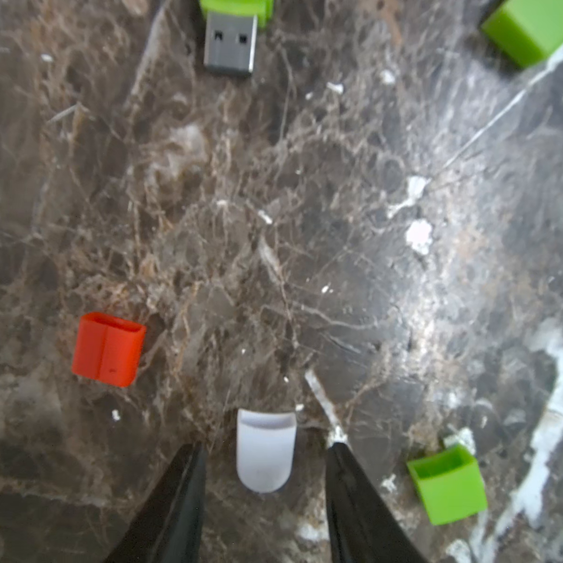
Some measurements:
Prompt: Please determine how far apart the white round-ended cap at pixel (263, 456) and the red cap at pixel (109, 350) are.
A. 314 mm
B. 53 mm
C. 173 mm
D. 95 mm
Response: B

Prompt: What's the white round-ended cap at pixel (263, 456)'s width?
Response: 17 mm

